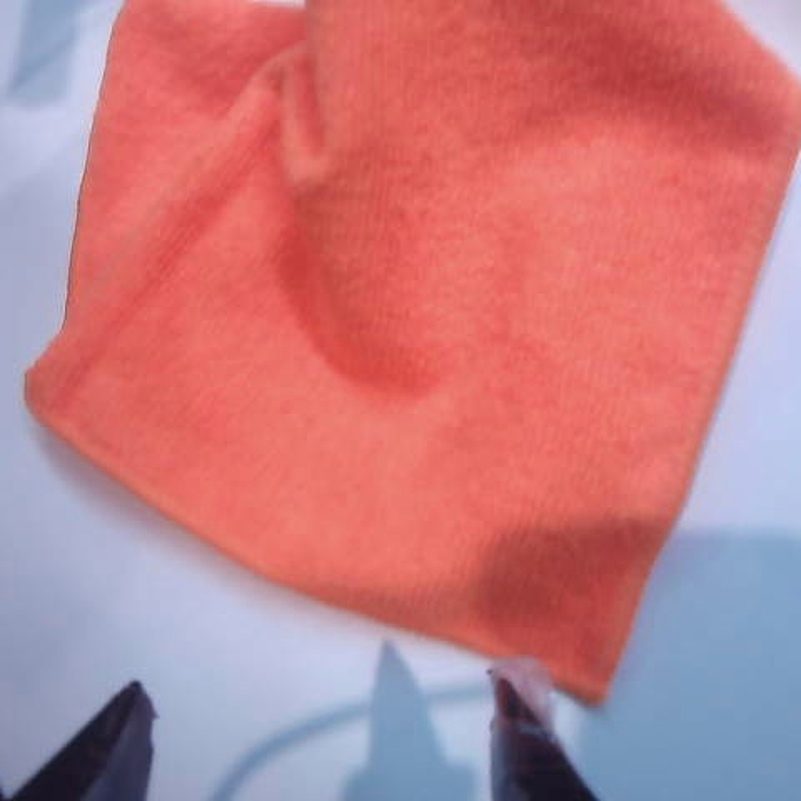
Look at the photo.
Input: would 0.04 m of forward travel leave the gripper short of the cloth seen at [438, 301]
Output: Yes
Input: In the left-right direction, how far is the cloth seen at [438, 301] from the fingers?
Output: 0.016 m right
